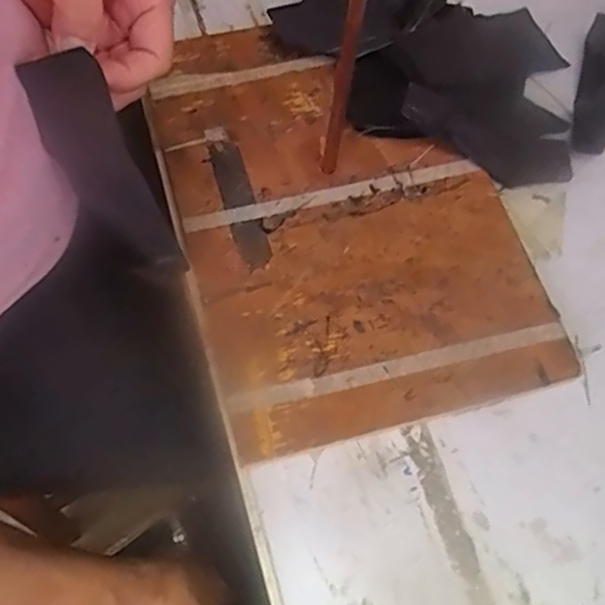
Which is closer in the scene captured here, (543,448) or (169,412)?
(543,448)

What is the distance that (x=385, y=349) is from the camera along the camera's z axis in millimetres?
306

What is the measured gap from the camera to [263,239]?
33.0 cm

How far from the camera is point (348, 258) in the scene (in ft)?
1.076

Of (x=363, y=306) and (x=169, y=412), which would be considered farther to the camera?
(x=169, y=412)

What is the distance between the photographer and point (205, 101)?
369mm

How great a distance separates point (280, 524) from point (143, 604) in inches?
7.31

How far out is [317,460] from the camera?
292mm

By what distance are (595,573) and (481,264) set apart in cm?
15.8

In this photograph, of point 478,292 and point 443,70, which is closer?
point 478,292

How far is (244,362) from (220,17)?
0.858 feet

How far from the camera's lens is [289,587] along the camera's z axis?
0.267 metres

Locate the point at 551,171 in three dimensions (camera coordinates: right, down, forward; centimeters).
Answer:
(14.7, -7.7, 36.7)

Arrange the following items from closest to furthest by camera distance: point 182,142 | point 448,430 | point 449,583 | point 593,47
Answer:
point 449,583 → point 448,430 → point 182,142 → point 593,47

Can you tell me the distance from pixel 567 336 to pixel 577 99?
0.548 feet

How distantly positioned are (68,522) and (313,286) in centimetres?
28.3

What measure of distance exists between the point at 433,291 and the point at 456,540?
0.123m

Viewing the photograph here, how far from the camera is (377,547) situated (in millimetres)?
277

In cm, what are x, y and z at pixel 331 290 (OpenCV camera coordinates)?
(1.5, -0.6, 31.8)

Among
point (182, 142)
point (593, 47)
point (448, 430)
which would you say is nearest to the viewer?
point (448, 430)

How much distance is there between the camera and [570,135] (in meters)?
0.377

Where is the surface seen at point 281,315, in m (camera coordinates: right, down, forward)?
(-0.011, 0.007, 0.311)

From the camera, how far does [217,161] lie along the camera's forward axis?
35.1 centimetres
